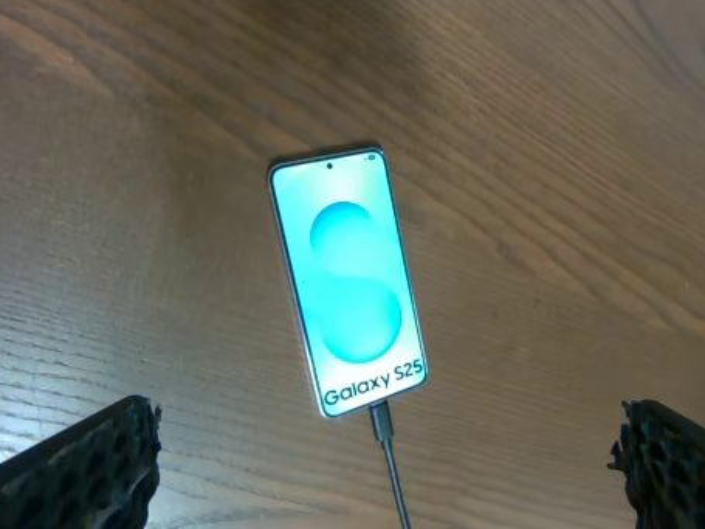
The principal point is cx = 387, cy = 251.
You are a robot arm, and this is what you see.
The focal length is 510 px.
Q: Can you work out the 3D position of the phone relative to the camera? Please use x right, y down, z forward and give the numbers in centimeters.
A: -3.2, -3.5, 28.0
